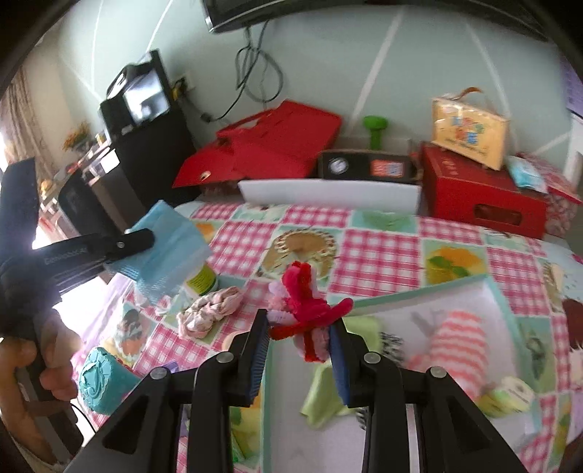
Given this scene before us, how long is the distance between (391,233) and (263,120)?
1.428 ft

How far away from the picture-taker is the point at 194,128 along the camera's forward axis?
0.766 meters

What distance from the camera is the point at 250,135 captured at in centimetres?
46.4

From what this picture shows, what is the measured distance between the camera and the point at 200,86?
0.619m

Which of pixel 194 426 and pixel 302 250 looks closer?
pixel 194 426

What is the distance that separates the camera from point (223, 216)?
47.4cm

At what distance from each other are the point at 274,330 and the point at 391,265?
24.3cm

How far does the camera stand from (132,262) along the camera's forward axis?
16.2 cm

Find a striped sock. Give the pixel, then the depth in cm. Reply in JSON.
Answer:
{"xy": [459, 334], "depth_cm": 18.4}

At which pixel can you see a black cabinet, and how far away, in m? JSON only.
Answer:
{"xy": [145, 145], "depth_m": 0.560}

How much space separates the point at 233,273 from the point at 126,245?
0.717ft

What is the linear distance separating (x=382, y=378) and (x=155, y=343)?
35.1cm

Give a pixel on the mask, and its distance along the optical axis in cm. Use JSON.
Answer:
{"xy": [171, 251], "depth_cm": 19.1}

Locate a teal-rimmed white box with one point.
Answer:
(488, 282)

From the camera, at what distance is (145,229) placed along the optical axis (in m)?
0.168

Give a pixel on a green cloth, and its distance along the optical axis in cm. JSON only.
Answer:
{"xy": [324, 396], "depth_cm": 18.1}

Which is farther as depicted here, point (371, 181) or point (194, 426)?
point (371, 181)

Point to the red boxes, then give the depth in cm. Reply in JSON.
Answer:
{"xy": [284, 142], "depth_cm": 45.5}

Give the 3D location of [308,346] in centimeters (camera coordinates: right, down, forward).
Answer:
(0.6, 4.5, 10.6)

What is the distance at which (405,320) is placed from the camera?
23.9 cm

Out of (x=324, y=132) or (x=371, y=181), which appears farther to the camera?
(x=324, y=132)

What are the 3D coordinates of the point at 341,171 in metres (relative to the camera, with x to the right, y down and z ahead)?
(0.091, -0.167, 0.409)

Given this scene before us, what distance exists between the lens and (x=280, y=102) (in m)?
0.603
